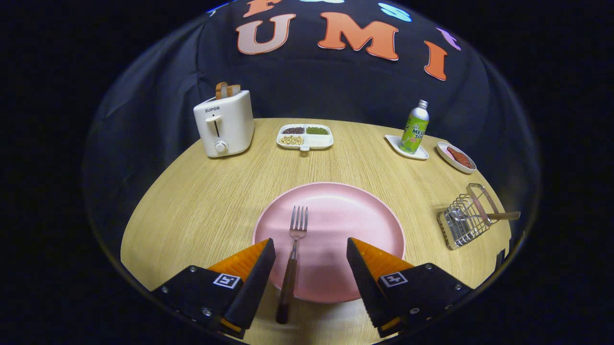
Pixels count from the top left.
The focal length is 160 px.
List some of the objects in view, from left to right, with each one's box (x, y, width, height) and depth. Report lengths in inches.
1. white toaster: [193, 90, 61, 68], 11.7 in
2. bread slice: [216, 82, 12, 18], 11.6 in
3. bread slice: [226, 84, 15, 13], 11.8 in
4. pink plate: [253, 183, 152, 120], 9.3 in
5. fork with wooden handle: [276, 206, 32, 118], 8.1 in
6. white divided tray: [277, 124, 57, 27], 15.8 in
7. white oval plate: [385, 135, 44, 25], 16.2 in
8. green bottle: [399, 100, 30, 53], 12.8 in

